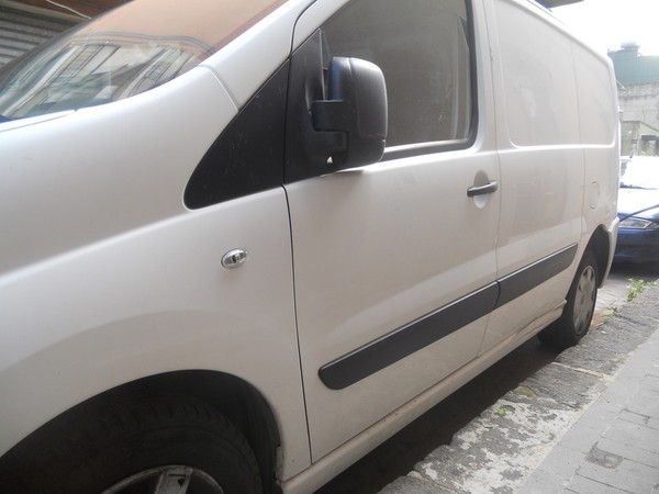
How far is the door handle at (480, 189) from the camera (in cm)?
179.9
